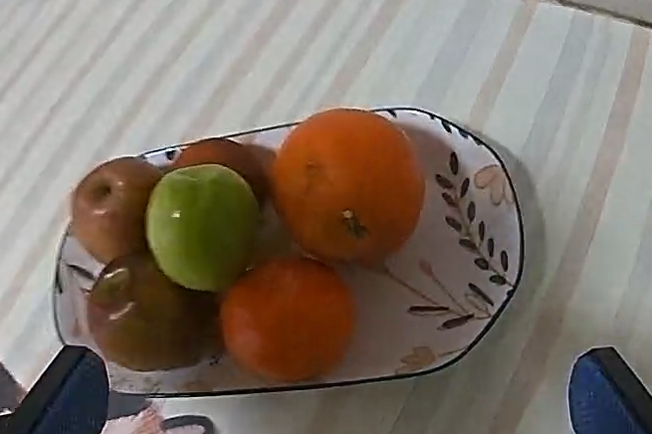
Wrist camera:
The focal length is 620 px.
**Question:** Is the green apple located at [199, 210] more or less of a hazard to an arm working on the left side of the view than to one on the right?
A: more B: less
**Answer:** A

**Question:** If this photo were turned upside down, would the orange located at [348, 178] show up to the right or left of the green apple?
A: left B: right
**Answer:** A

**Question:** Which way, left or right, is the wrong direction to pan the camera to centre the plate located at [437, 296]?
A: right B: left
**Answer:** B

